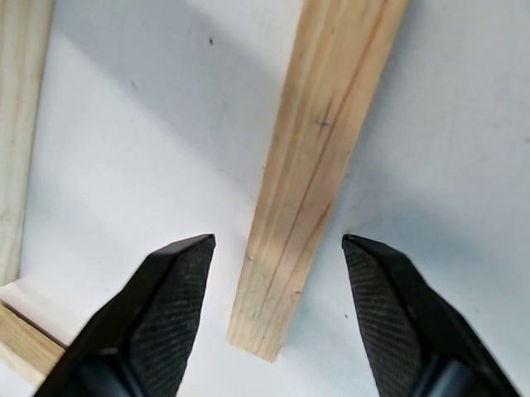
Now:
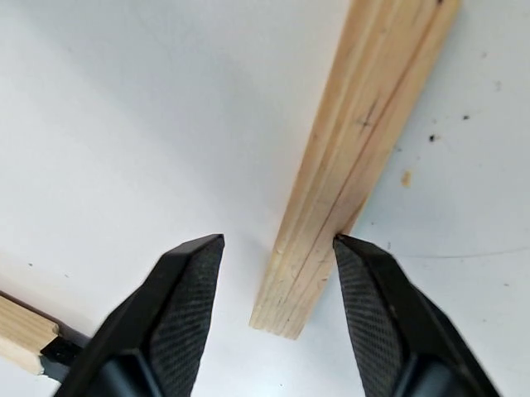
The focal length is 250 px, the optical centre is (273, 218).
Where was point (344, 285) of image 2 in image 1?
on the gripper
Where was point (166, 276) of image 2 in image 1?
on the gripper
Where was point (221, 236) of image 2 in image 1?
on the gripper
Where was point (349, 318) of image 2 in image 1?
on the gripper
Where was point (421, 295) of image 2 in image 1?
on the gripper
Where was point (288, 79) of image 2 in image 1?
out of view
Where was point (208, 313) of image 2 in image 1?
on the gripper
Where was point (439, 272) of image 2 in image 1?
out of view
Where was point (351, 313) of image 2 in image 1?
on the gripper
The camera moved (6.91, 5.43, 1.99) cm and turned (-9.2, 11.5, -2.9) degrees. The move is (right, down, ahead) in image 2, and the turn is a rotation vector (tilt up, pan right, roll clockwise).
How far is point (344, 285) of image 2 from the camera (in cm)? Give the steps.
Match in image 1: it moves with the camera, so can't triangulate
Depth by eye ≈ 8.7 cm
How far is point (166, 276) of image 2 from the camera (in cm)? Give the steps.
Match in image 1: it moves with the camera, so can't triangulate
Depth by eye ≈ 6.5 cm
